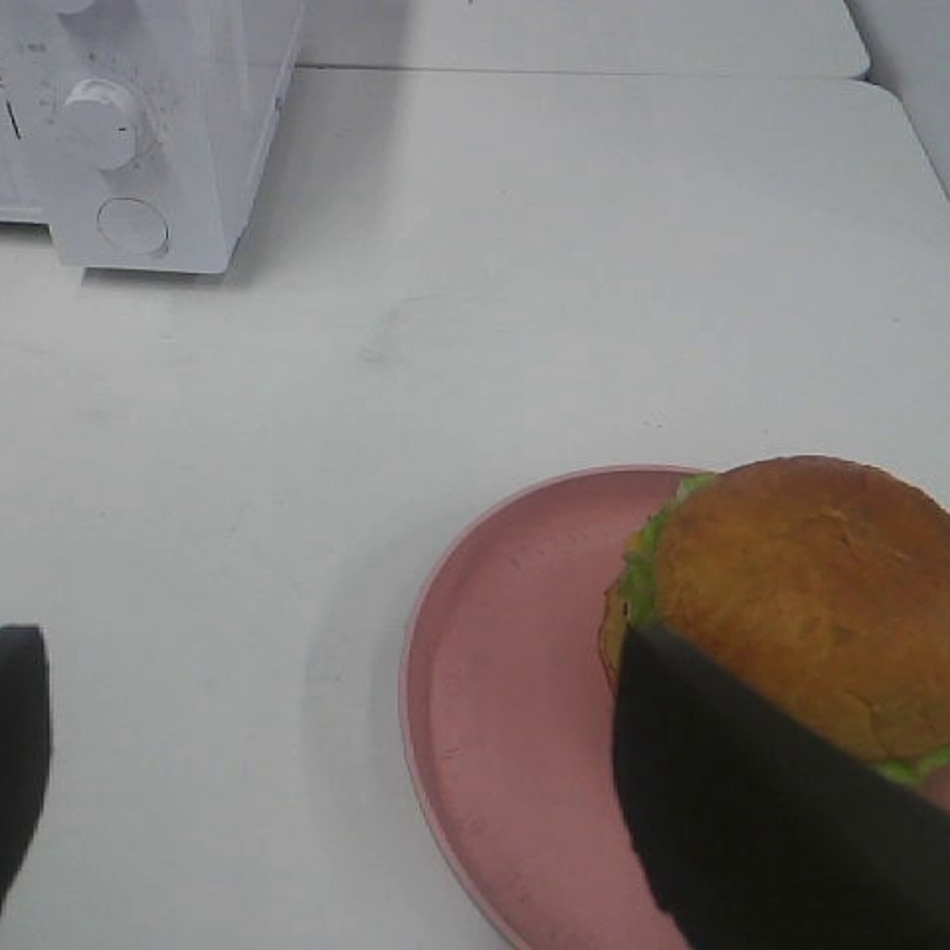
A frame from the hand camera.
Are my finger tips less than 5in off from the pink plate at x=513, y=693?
nope
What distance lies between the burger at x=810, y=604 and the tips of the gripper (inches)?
approximately 8.5in
